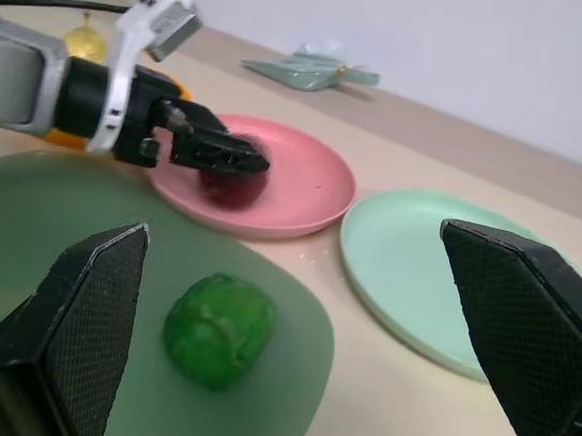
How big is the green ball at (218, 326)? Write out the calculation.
True span: about 5.3 cm
Opposite edges: (186, 375), (248, 282)
Span in pixels = sqrt((248 - 186)^2 + (375 - 282)^2) = 112 px
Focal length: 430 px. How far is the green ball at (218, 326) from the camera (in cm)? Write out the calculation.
Distance = focal length * true span / span in pixels = 430 * 5.3 / 112 = 20.3 cm
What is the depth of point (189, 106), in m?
0.30
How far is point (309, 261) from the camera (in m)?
0.32
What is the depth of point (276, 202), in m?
0.36
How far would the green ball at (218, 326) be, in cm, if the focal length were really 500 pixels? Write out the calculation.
Distance = focal length * true span / span in pixels = 500 * 5.3 / 112 = 23.7 cm
